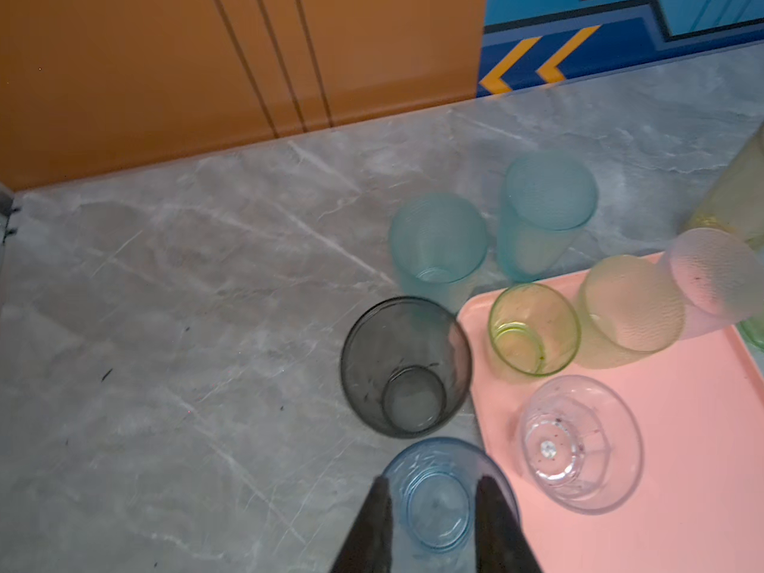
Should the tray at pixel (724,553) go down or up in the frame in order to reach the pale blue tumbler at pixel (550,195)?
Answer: Up
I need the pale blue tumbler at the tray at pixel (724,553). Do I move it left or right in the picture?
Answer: Right
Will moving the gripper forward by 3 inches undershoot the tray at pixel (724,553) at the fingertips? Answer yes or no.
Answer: Yes
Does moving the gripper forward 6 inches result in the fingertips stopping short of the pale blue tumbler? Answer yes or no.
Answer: Yes
